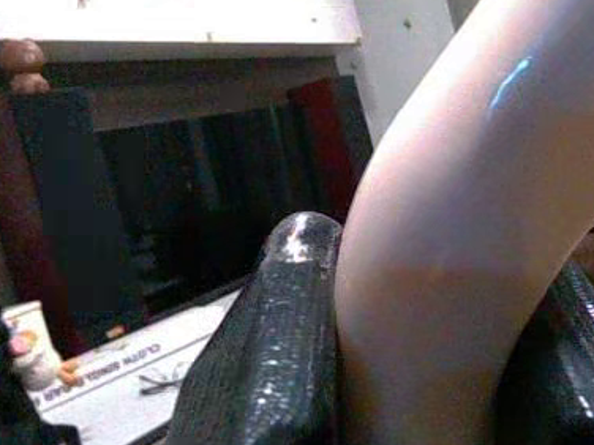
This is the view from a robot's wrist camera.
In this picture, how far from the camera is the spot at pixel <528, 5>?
I'd say 5.8 cm.

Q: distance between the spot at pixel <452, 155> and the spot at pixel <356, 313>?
They're about 2.0 cm apart.

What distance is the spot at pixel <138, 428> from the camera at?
It's roughly 105.4 cm from the lens.

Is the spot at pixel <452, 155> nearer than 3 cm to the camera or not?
No.

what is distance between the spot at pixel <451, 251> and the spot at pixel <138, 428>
Roughly 107.7 cm.

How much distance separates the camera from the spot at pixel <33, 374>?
94.9 cm.

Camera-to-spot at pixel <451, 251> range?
The camera is 6.0 cm from the spot at pixel <451, 251>.

